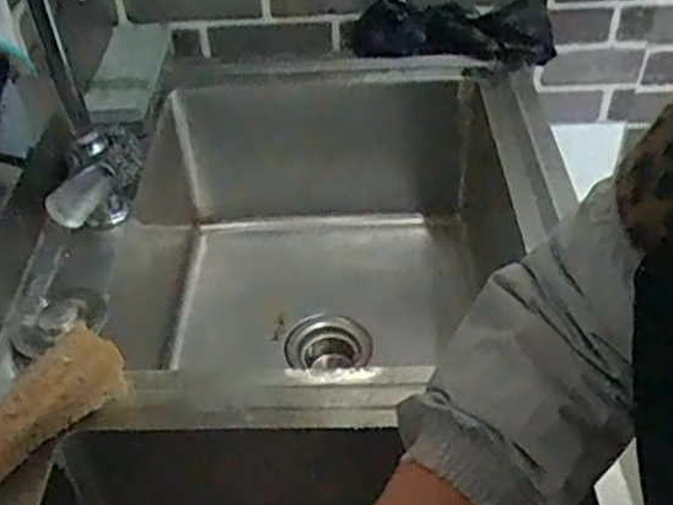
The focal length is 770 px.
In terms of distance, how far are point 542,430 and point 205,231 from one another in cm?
83.5

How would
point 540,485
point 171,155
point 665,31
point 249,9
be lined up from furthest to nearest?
point 249,9, point 665,31, point 171,155, point 540,485

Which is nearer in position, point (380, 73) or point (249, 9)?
point (380, 73)

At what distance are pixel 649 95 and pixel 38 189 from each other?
87.8cm

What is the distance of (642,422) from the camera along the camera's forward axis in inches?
12.35

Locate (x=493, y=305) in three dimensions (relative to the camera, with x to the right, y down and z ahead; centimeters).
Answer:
(8.6, 2.9, 43.1)

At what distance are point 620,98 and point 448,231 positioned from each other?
330mm

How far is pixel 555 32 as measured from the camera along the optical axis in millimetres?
1069

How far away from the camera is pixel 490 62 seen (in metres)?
1.012

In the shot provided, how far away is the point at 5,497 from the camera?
22.58 inches

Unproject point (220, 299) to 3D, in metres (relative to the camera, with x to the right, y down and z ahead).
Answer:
(-0.161, 0.065, 1.066)

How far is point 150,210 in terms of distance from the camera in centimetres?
94.8

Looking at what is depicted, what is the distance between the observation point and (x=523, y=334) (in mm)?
407

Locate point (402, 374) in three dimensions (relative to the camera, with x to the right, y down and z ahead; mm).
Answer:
(54, 100, 641)

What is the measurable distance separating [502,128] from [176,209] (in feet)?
1.401

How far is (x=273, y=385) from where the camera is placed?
64.1 centimetres

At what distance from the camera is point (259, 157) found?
3.674 ft

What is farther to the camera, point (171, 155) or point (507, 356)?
point (171, 155)

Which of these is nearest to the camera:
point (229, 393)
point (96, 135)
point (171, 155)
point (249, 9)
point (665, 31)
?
point (229, 393)

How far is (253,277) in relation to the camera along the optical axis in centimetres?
111.1

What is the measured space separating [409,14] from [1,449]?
755mm

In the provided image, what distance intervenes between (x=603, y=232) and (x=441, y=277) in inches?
28.65

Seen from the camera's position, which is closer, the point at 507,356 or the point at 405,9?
the point at 507,356
